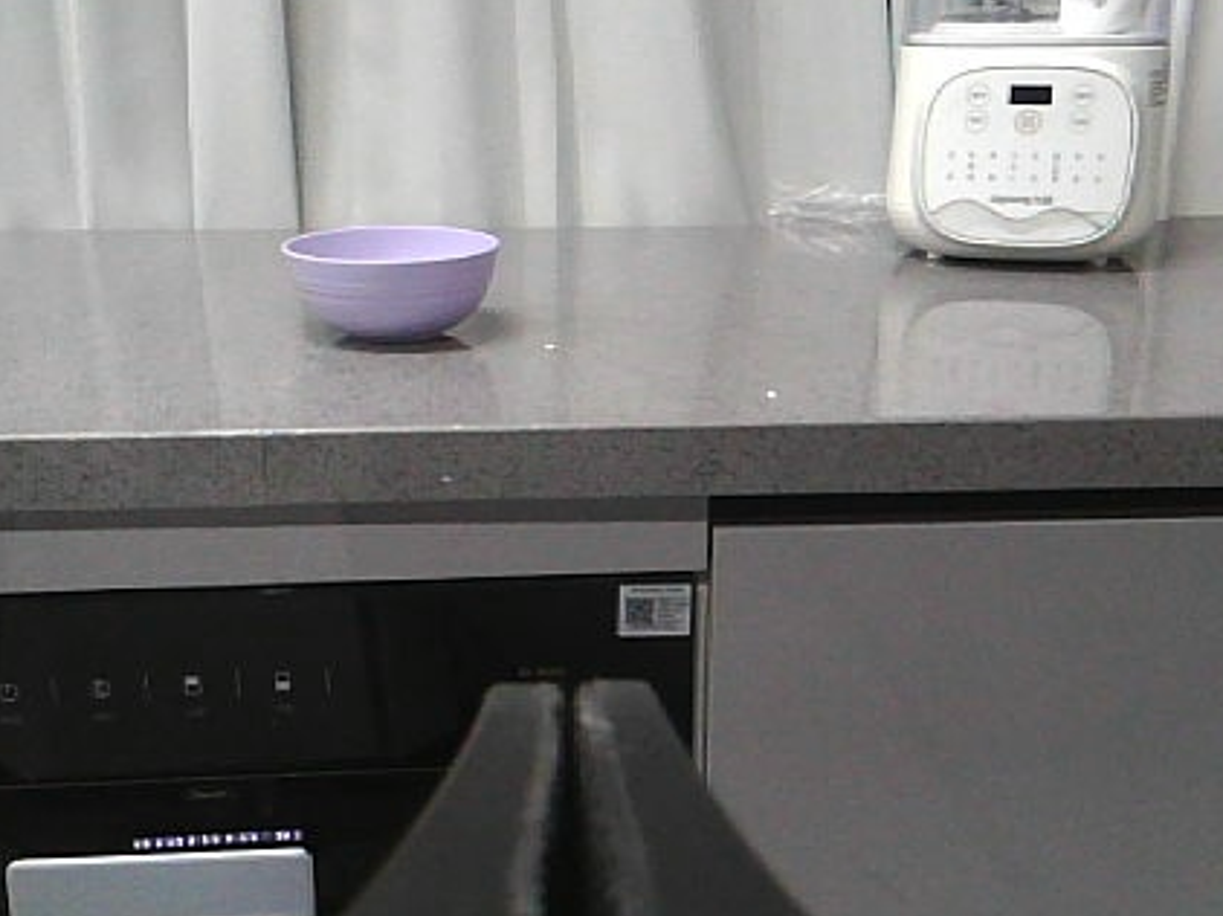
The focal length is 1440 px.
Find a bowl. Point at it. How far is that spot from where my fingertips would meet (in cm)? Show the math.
Where the fingertips would meet: pixel (575, 790), depth ≈ 12.0 cm
Bowl: pixel (378, 279), depth ≈ 83.5 cm
Ahead = object depth - fingertip depth = 83.5 - 12.0 = 71.5 cm
Right of the fingertips ≈ -11.4 cm
Down from the fingertips ≈ -11.8 cm
Total distance = √(ahead² + right² + down²) = √(71.5² + (-11.4)² + (-11.8)²) = 73.4 cm
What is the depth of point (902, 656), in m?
0.775
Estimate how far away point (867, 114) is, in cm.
132.6
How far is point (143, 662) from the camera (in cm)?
76.1
